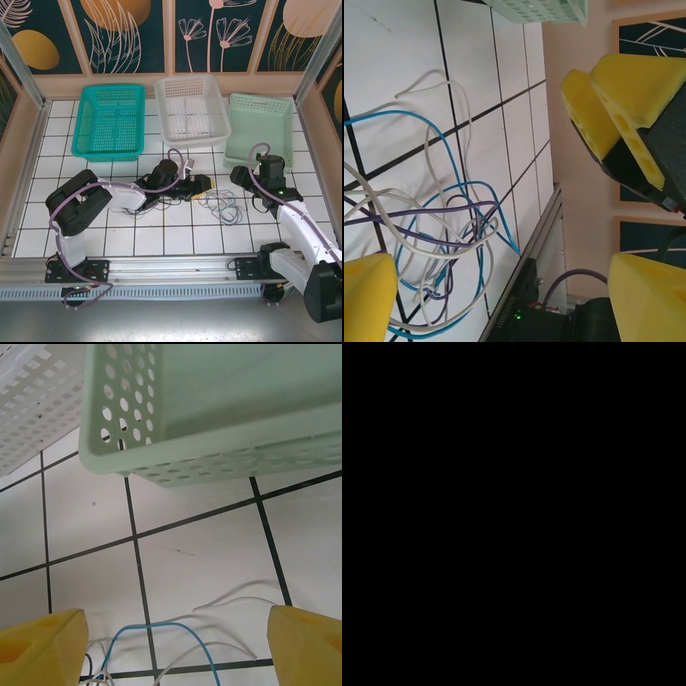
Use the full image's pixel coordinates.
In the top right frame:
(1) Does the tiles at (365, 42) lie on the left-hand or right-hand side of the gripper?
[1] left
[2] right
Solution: 1
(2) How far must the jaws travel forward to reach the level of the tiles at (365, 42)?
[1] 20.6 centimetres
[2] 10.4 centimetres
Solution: 2
